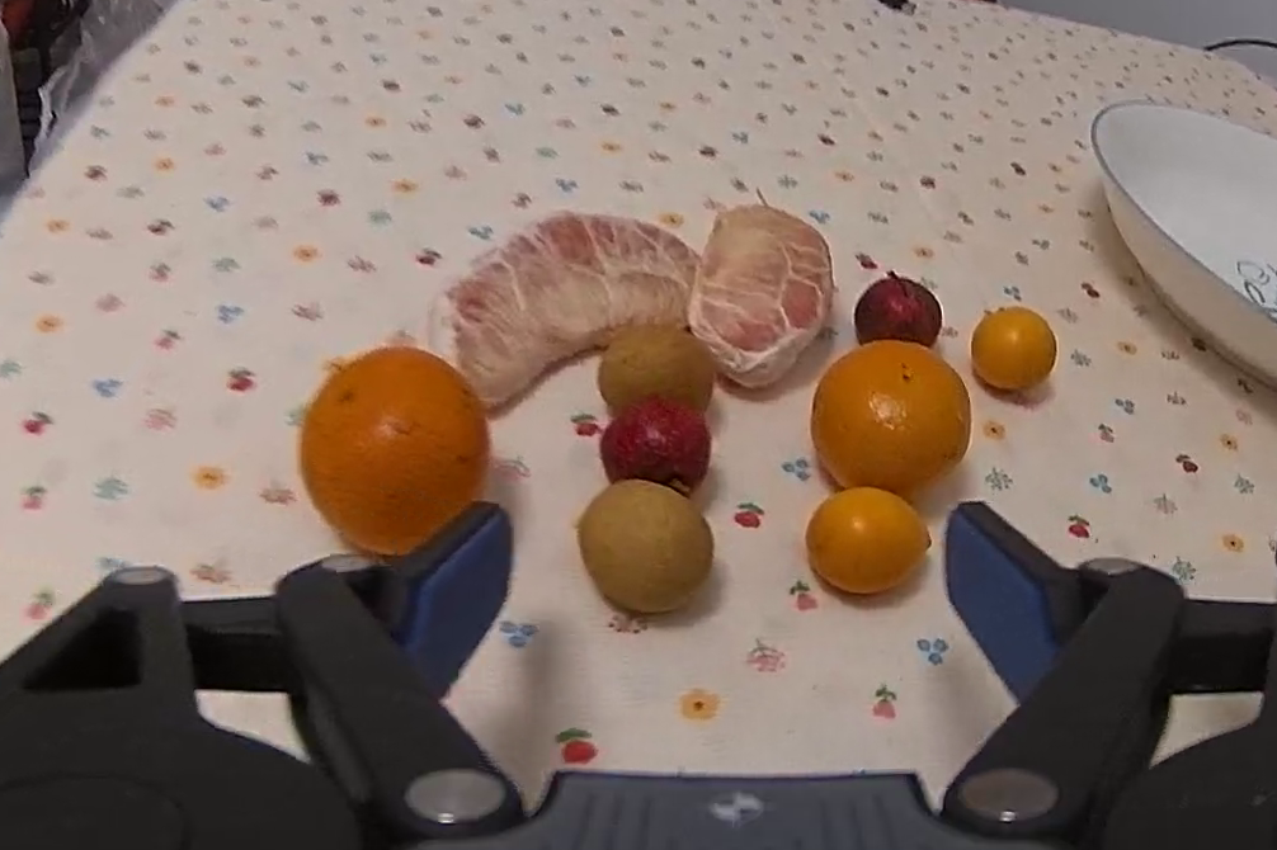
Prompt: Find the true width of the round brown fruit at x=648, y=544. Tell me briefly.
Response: Edge to edge, the round brown fruit at x=648, y=544 spans 2.8cm.

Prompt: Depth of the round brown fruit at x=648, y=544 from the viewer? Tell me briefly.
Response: The range from the camera to the round brown fruit at x=648, y=544 is 18.1cm.

